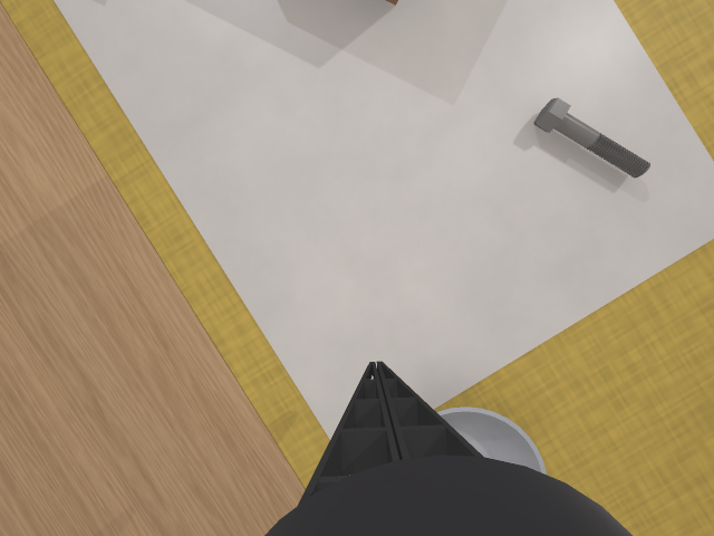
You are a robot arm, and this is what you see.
From the lens, the bolt at (589, 137) is about 0.208 m away.
From the camera, the surface at (46, 223) is more distant than the surface at (499, 169) by 0.725 m.
Seen from the camera, the surface at (94, 327) lies at a depth of 0.952 m.
The actual distance between the surface at (681, 158) and the surface at (656, 355) is close to 0.144 m.
Looking through the camera, the surface at (656, 355) is about 0.225 m away.
From where the picture was taken, the surface at (76, 217) is about 0.947 m away.
